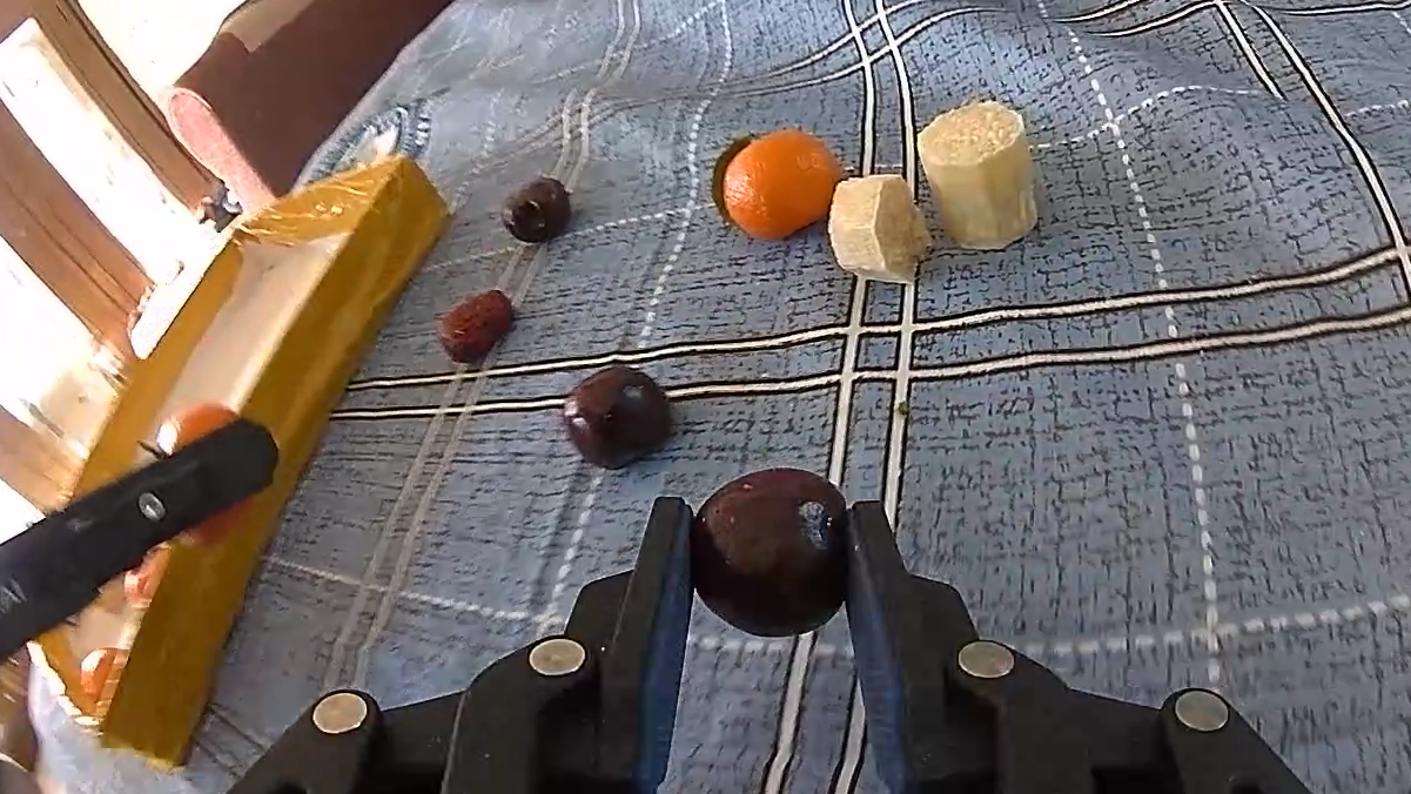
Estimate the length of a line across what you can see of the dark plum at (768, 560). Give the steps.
True span: about 2.8 cm
Edge pixels: (768, 469), (768, 637)
Apparent span = 637 - 469 = 168 px
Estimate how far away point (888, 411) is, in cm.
17.7
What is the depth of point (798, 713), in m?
0.14
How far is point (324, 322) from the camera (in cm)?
27.5
